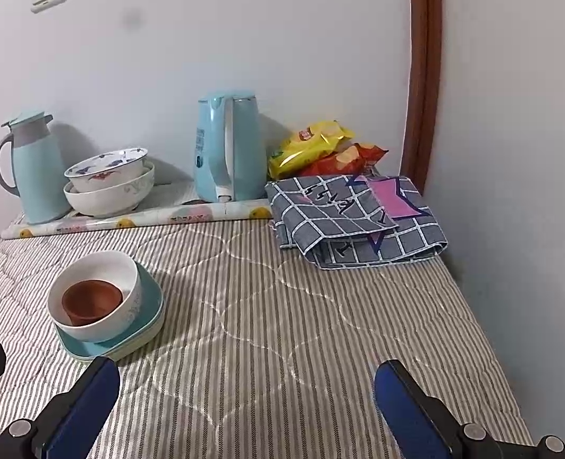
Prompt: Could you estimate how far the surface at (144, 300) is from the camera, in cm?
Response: 33.6 cm

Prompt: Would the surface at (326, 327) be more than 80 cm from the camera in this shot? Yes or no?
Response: no

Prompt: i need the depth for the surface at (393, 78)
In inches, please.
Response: 26.2 in

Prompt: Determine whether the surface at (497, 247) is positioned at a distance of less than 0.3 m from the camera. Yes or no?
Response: no

